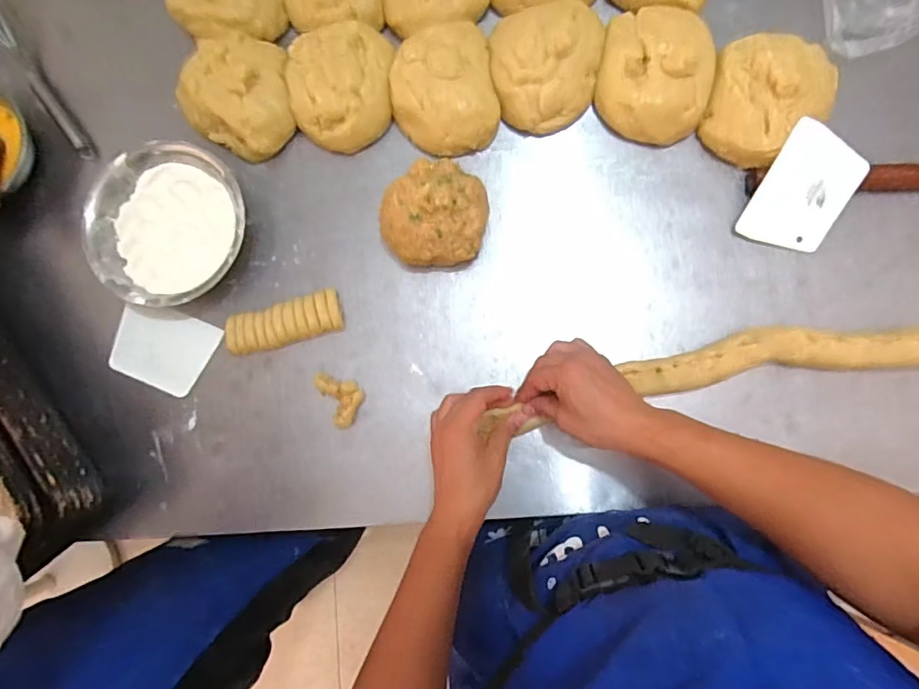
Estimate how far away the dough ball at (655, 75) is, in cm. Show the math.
Edges: (659, 5), (658, 147)
Physical size ~ 16.3 cm
Size in pixels = sqrt((659 - 658)**2 + (147 - 5)**2) = 142 px
Focal length ~ 520 px
Depth = focal length * physical size / size in pixels = 520 * 16.3 / 142 = 59.7 cm
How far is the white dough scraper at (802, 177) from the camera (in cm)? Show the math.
Edges: (823, 123), (751, 240)
Physical size ~ 15.2 cm
Size in pixels = sqrt((823 - 751)**2 + (240 - 123)**2) = 137 px
Depth = focal length * physical size / size in pixels = 520 * 15.2 / 137 = 57.7 cm
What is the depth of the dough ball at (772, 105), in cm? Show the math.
Edges: (709, 101), (835, 101)
Physical size ~ 14.0 cm
Size in pixels = 835 - 709 = 126 px
Depth = focal length * physical size / size in pixels = 520 * 14.0 / 126 = 57.8 cm
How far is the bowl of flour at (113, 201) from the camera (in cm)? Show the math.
Edges: (164, 140), (164, 307)
Physical size ~ 20.2 cm
Size in pixels = 307 - 140 = 167 px
Depth = focal length * physical size / size in pixels = 520 * 20.2 / 167 = 62.9 cm
